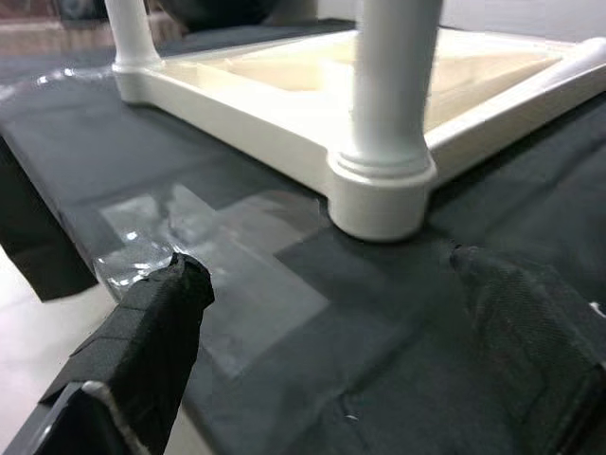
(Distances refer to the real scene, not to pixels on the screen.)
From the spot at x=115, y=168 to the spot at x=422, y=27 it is 23.7 centimeters.
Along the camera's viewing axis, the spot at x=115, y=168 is 29.0 centimeters out.
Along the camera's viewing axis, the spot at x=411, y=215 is 21.0 centimeters out.
